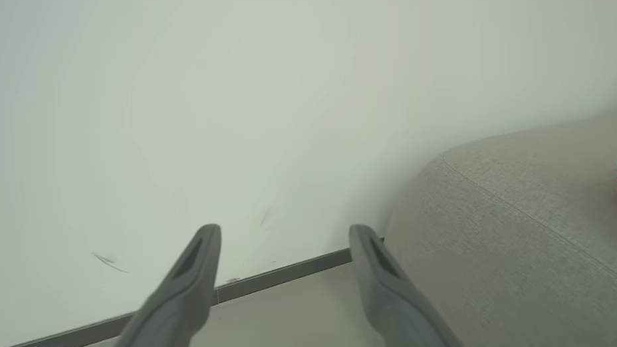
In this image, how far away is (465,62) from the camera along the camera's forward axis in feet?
2.166

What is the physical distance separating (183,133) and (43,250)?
0.915 feet

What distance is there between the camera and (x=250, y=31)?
0.446m

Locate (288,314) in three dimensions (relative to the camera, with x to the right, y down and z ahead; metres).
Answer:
(-0.044, 0.310, 0.683)

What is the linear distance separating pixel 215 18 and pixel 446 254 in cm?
46.3

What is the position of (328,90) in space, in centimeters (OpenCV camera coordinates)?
(3.2, -13.3, 55.0)

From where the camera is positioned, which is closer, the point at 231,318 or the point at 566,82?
the point at 231,318

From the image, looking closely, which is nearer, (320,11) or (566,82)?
(320,11)

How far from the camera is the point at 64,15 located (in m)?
0.341

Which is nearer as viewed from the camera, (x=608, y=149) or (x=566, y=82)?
(x=608, y=149)

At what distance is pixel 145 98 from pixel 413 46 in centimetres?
43.6

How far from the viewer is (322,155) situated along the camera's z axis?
0.619 m

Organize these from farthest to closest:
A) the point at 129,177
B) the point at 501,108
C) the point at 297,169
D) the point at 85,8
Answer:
1. the point at 501,108
2. the point at 297,169
3. the point at 129,177
4. the point at 85,8

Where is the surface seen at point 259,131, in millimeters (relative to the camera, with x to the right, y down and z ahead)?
(-78, -67, 529)

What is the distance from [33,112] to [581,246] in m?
0.653

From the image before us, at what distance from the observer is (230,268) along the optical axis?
2.155ft

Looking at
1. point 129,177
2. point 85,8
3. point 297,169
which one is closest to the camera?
point 85,8

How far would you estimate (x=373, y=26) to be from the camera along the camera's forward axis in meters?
0.528

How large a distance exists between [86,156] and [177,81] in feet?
0.522

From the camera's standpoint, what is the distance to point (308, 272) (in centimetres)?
78.7

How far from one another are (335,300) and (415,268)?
0.254 metres

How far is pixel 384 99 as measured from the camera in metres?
0.615

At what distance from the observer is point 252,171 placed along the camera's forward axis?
1.838ft
